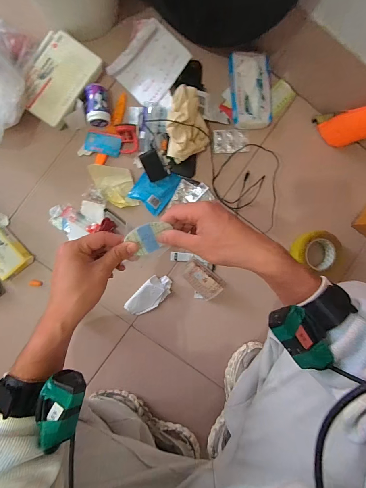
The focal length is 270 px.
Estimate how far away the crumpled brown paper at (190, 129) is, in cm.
64.9
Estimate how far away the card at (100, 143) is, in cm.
67.6
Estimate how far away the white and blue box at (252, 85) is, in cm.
68.7
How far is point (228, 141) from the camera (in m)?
0.70
